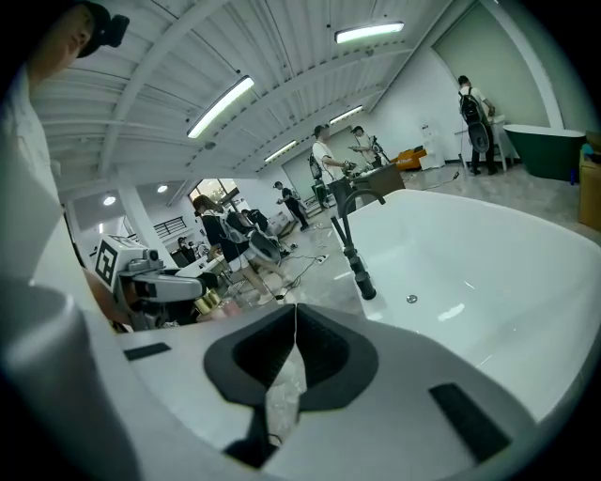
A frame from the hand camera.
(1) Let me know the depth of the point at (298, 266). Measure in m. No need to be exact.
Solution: 2.19 m.
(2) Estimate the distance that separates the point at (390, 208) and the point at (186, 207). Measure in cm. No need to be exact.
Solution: 813 cm.
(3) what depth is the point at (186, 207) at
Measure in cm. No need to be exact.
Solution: 589 cm.
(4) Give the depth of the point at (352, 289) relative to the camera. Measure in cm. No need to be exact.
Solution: 120 cm.
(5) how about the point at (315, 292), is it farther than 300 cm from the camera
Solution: Nope.
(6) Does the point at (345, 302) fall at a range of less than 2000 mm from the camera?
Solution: Yep.
